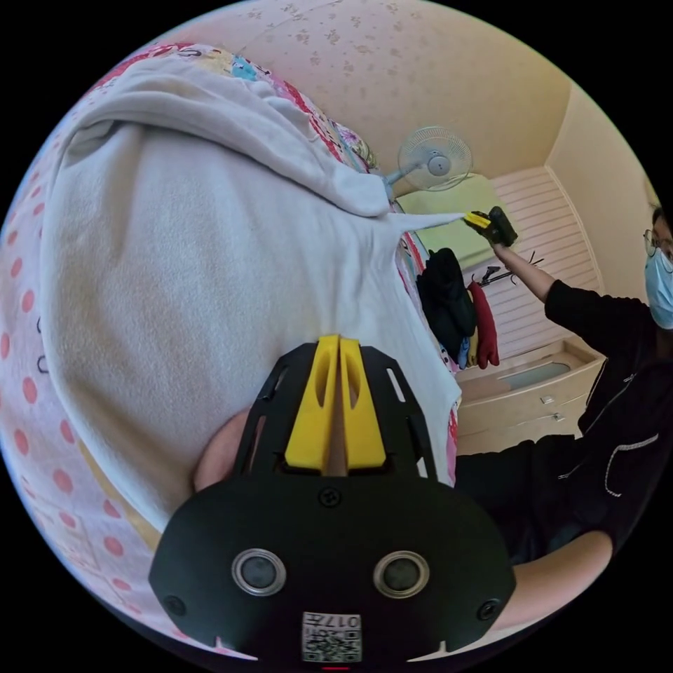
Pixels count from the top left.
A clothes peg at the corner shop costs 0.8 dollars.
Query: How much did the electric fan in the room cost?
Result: The photo can't show what the fan cost, so I can't tell.
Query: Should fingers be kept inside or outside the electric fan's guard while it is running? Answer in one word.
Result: Outside
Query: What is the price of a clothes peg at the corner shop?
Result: 0.8 dollars
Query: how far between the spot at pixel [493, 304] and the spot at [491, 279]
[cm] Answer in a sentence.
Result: They're about 41.2 centimetres apart.
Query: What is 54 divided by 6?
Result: 9
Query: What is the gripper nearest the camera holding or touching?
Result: White fabric
